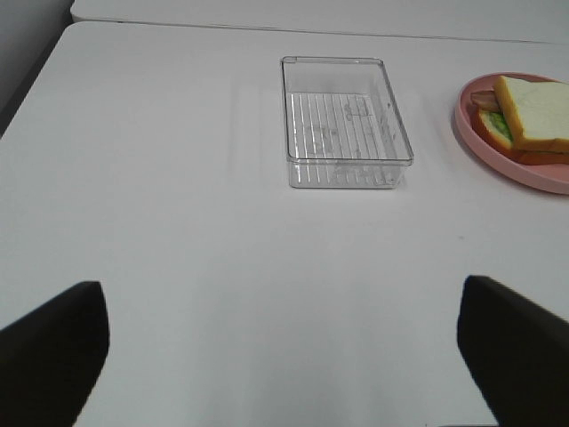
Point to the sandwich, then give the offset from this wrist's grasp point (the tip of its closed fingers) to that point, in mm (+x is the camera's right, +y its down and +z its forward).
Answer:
(524, 120), offset (277, -116, 385)

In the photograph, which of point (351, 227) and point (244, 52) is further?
point (244, 52)

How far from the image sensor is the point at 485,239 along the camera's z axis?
0.45 meters

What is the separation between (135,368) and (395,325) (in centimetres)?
21.4

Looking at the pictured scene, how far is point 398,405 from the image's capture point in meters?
0.34

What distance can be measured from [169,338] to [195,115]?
0.29 m

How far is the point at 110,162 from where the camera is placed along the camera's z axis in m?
0.49

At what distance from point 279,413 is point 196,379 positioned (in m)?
0.07

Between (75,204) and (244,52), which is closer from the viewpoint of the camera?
(75,204)

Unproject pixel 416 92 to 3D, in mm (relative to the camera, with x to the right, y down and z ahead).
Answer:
(185, -140, 608)

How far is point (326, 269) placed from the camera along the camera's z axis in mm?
410

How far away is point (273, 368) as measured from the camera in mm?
348

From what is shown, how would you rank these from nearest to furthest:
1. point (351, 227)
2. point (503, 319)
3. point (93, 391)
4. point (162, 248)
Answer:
1. point (503, 319)
2. point (93, 391)
3. point (162, 248)
4. point (351, 227)

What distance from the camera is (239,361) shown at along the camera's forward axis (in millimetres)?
350

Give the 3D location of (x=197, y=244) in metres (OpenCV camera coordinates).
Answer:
(-0.082, 0.048, 0.421)

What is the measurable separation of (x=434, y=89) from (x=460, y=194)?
0.20 m

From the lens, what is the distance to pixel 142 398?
1.076ft

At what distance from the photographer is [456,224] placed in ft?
1.50
